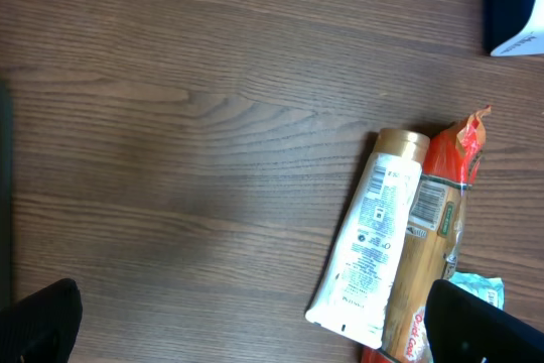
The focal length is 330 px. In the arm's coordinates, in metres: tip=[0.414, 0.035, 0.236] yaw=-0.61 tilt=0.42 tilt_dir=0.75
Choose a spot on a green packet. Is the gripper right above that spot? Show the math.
Green packet: at (485, 287)
Where the gripper would land: (224, 204)
Gap right in the image ≈ 0.290 m
Gap up in the image ≈ -0.092 m
Image right, in the arm's axes = (cos(yaw), sin(yaw)) = (cos(-0.61), sin(-0.61)) = (0.820, -0.573)
Image up, in the arm's axes = (-sin(yaw), cos(yaw)) = (0.573, 0.820)
Move = gap right × image right + gap up × image up = 0.290 × (0.820, -0.573) + (-0.092) × (0.573, 0.820) = (0.185, -0.242) m
Target = tip + move = (0.414, 0.035) + (0.185, -0.242) = (0.599, -0.207) m
Length of the move = √(0.185² + (-0.242)²) = 0.305 m
Lined up (within 0.02 m)? 0.305 ≥ 0.02, so no
